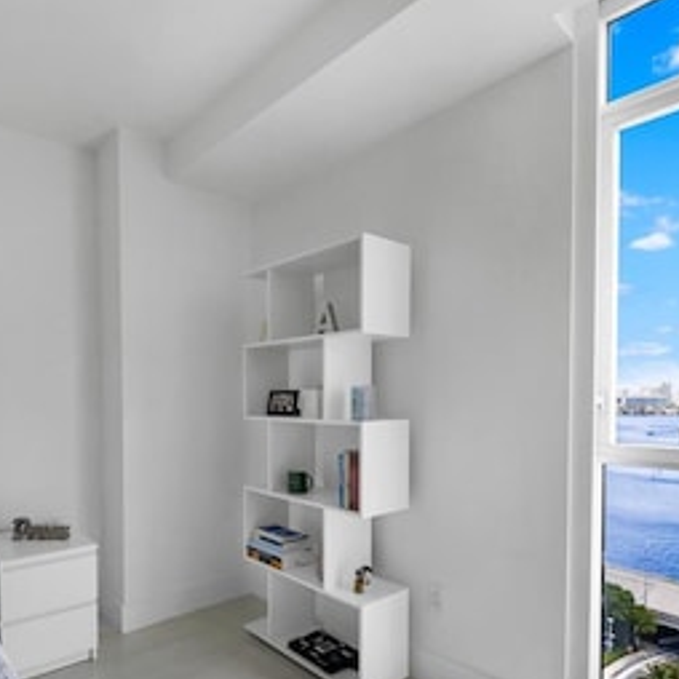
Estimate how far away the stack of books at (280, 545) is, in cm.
268.6
